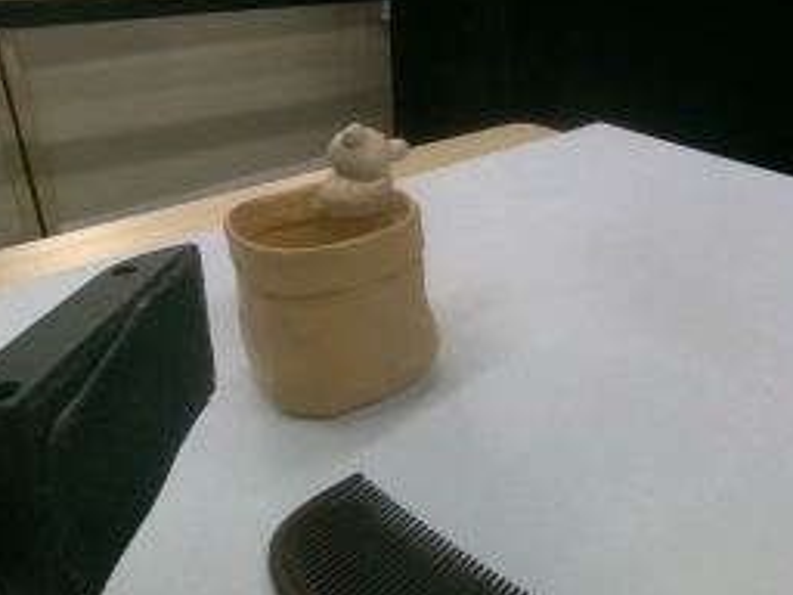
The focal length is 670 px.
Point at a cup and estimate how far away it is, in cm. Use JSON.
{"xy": [326, 308], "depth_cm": 24.9}
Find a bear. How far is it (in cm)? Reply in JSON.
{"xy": [360, 168], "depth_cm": 27.9}
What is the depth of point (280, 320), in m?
0.25
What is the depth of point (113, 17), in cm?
99.5
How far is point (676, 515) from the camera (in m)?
0.23
